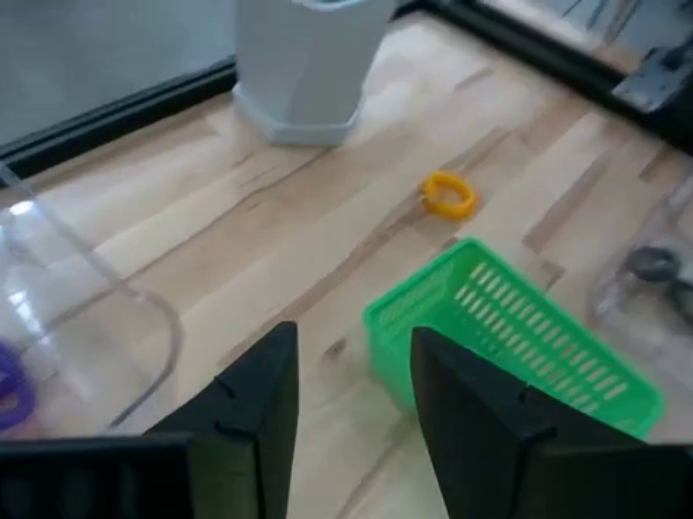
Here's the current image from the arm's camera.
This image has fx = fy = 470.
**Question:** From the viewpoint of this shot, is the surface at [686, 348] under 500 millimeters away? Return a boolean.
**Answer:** True

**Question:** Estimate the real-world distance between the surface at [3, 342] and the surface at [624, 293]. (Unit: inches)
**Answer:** Approx. 18.4 inches.

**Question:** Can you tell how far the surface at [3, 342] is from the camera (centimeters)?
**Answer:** Approx. 28.0 centimeters.

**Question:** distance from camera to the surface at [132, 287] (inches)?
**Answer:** Approx. 12.7 inches.

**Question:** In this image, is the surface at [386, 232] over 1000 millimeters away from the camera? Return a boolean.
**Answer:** False

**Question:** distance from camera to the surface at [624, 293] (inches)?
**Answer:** Approx. 16.0 inches.

